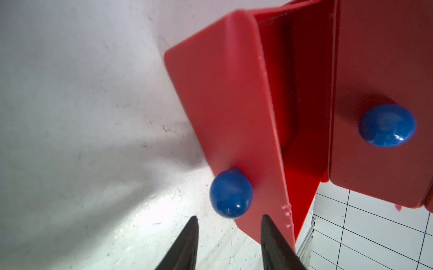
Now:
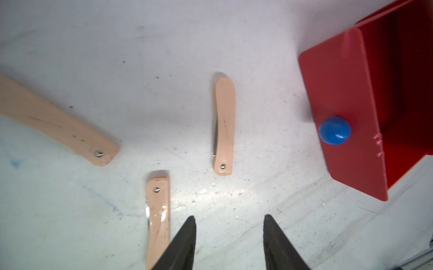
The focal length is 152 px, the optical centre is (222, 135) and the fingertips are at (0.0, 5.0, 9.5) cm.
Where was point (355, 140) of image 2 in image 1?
[258, 202]
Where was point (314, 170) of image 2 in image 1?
[216, 228]
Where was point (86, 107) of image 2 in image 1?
out of view
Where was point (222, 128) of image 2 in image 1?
out of view
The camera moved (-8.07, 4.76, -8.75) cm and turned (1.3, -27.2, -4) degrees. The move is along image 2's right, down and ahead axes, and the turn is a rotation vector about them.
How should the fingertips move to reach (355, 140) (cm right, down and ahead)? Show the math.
Match in image 1: (258, 202)
Lens distortion: small
With the camera's turn undone = (258, 202) rotated by (-1.3, 27.2, 4) degrees = (346, 231)
Disparity in y = 231 - 140 = 91 px
Pixels from centre = 231 - 135 = 96 px
Depth = (focal length * move down - pixels from centre * move ahead) / disparity = (152 * 4.76 - 96 * (-8.75)) / 91 = (723.52 - (-840)) / 91 = 1563.52 / 91 = 17.2 cm
Right of the camera = (x - centre x) * depth / focal length = (355 - 222) * 17.2 / 152 = 15.0 cm
Down from the camera = (y - centre y) * depth / focal length = (140 - 135) * 17.2 / 152 = 0.6 cm
Offset = (right, down, depth) - fingertips = (15.0, 0.6, 17.2) - (0.0, 5.0, 9.5) = (15.0, -4.4, 7.7) cm
Between the fingers? no
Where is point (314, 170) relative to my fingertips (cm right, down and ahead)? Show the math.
Match in image 1: (216, 228)
Lens distortion: small
With the camera's turn undone = (216, 228) rotated by (-1.3, 27.2, 4) degrees = (285, 244)
Disparity in y = 244 - 170 = 74 px
Pixels from centre = 244 - 135 = 109 px
Depth = (focal length * move down - pixels from centre * move ahead) / disparity = (152 * 4.76 - 109 * (-8.75)) / 74 = (723.52 - (-953.75)) / 74 = 1677.27 / 74 = 22.7 cm
Right of the camera ~ 13.7 cm
Down from the camera ~ 5.0 cm
Offset = (right, down, depth) - fingertips = (13.7, 5.0, 22.7) - (0.0, 5.0, 9.5) = (13.7, 0.0, 13.2) cm
Between the fingers? no
